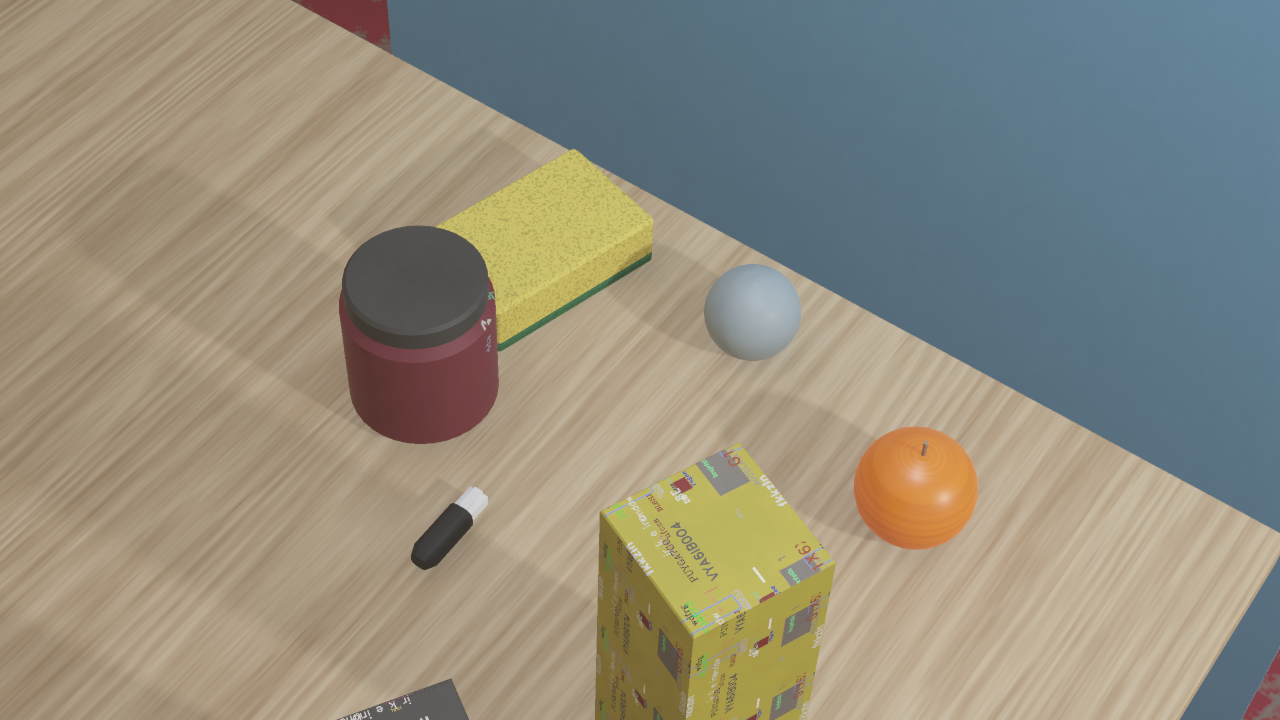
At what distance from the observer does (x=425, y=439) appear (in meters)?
1.08

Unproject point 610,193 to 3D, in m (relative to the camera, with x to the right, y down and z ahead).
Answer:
(-0.017, -0.096, 1.167)

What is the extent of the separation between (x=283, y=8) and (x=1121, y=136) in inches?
23.14

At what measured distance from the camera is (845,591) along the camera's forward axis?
1.04 metres

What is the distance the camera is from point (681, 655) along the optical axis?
82.1 cm

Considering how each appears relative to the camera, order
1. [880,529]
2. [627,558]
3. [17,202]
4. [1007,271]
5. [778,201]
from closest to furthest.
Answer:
[627,558]
[880,529]
[17,202]
[1007,271]
[778,201]

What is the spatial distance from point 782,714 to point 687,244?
366 millimetres

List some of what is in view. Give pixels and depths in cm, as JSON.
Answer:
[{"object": "plug", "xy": [448, 529], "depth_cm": 104.4}, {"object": "ball", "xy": [752, 312], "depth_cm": 109.8}]

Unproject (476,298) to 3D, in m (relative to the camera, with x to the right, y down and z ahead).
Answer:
(-0.083, -0.031, 1.035)

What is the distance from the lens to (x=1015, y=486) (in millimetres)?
1089

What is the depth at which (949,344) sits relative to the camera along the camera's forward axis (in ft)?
5.57

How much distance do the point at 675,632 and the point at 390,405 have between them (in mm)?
301

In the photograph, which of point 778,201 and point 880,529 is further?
point 778,201

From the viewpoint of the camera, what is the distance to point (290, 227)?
119.1 centimetres

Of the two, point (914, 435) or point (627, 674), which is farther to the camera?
point (914, 435)

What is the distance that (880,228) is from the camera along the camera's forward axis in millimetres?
1654

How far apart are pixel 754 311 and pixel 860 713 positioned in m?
0.23

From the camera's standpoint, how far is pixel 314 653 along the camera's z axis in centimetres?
101.2
